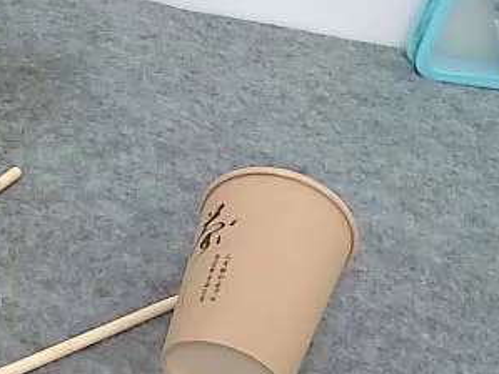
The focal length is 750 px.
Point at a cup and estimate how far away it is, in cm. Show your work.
Pixel: (257, 289)
Opposite edges: (187, 262), (320, 319)
Apparent span = √((320 − 187)² + (319 − 262)²) = 145 px
True span ≈ 6.2 cm
Distance from the camera = focal length × true span / apparent span = 750 × 6.2 / 145 = 32.1 cm
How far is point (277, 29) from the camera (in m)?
0.543
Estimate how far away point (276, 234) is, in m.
0.315
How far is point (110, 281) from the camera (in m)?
0.357
